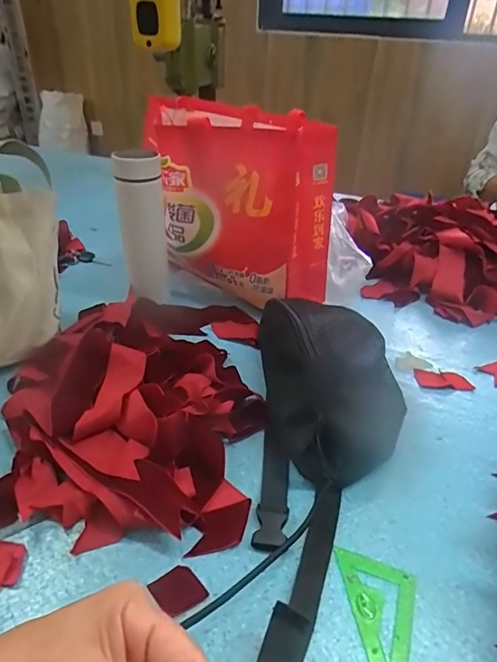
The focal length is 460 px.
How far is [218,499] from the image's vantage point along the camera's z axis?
1.366 feet

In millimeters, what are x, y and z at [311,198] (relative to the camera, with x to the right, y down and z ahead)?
(84, -178, 613)

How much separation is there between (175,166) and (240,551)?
0.477 m

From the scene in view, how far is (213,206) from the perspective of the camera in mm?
624

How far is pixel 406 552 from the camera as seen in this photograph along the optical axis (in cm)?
38.5

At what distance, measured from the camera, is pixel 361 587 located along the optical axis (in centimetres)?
35.9

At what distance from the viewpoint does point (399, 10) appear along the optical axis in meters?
2.291

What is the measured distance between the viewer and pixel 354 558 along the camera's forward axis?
378mm

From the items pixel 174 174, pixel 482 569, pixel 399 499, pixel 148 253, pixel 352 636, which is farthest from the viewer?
pixel 148 253

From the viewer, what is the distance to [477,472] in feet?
1.510

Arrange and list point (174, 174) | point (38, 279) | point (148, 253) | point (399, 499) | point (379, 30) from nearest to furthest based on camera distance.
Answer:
point (399, 499)
point (38, 279)
point (174, 174)
point (148, 253)
point (379, 30)

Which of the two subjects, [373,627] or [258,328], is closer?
[373,627]

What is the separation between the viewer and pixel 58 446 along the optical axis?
0.434m

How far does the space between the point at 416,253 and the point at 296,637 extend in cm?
61.3

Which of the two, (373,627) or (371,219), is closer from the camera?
(373,627)

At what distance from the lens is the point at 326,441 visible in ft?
1.426

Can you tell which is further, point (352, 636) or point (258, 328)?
point (258, 328)

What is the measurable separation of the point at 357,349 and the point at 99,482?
29.8 centimetres

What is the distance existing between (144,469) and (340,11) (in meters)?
2.656

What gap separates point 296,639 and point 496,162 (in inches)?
50.36

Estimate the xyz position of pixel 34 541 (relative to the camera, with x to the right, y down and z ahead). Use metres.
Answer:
(-0.178, 0.175, 0.379)

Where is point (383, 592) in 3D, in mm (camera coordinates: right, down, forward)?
(105, 204, 356)

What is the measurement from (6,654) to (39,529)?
225 millimetres
